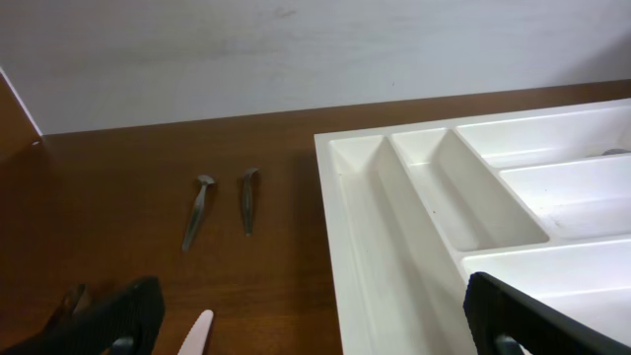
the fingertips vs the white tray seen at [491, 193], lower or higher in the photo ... lower
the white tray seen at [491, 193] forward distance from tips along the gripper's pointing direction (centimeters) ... 21.2
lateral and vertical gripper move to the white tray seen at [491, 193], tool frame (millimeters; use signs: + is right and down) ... (+176, +83)
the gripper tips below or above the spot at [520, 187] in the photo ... below
